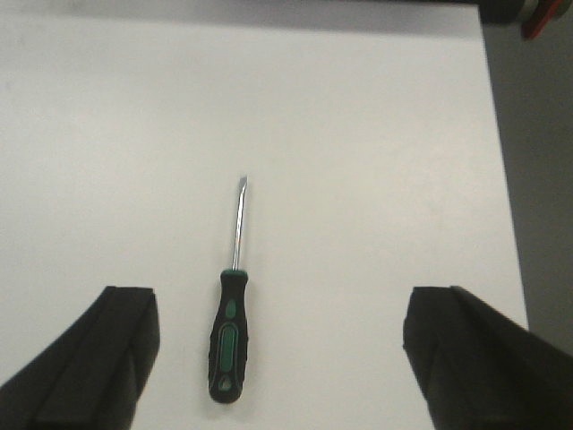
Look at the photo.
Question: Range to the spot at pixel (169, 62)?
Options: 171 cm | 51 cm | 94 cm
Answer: 51 cm

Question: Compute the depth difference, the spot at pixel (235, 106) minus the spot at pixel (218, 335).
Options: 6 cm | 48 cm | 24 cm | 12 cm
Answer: 12 cm

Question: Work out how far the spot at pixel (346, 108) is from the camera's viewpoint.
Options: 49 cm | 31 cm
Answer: 49 cm

